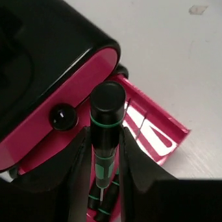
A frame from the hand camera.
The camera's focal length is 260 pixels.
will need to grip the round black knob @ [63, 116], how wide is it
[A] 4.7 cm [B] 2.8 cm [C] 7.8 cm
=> [B] 2.8 cm
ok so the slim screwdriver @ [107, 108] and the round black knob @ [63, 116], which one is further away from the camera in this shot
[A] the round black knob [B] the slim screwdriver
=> [A] the round black knob
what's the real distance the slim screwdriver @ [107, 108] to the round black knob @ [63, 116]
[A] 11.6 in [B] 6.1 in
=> [B] 6.1 in
